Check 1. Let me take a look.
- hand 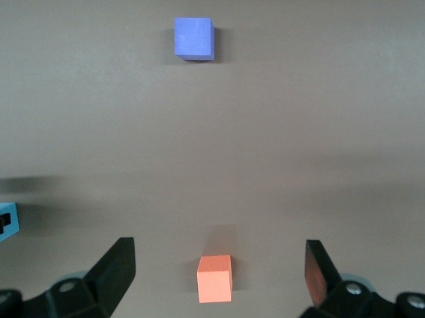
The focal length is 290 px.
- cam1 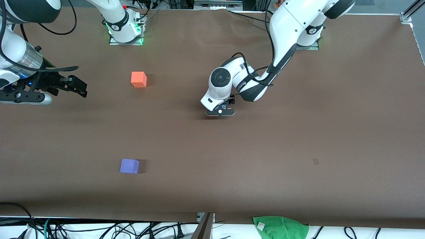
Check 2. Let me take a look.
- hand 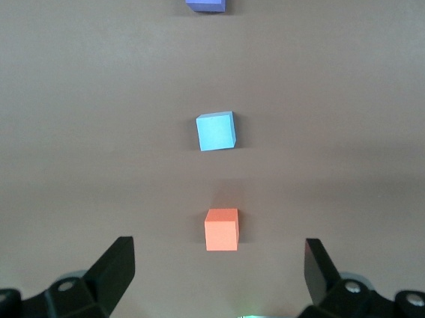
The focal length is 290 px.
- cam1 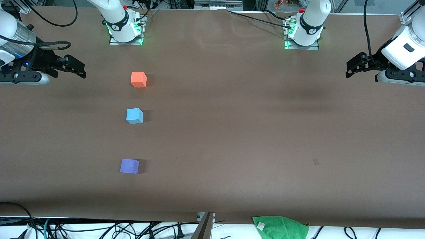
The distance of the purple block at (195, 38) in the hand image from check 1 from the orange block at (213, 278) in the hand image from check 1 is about 43.3 cm.
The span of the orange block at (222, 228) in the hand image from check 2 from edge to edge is 6.6 cm.
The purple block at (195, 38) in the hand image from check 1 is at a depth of 47.5 cm.
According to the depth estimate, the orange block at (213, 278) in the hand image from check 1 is 54.1 cm from the camera.
